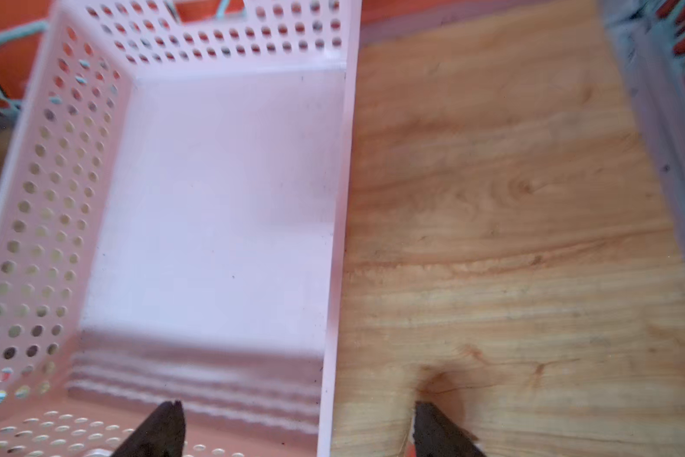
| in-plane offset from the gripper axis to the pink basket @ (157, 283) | 13.7 centimetres to the left, then 5.4 centimetres down. |
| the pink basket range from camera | 26.9 centimetres. |
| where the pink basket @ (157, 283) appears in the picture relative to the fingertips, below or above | Above. |
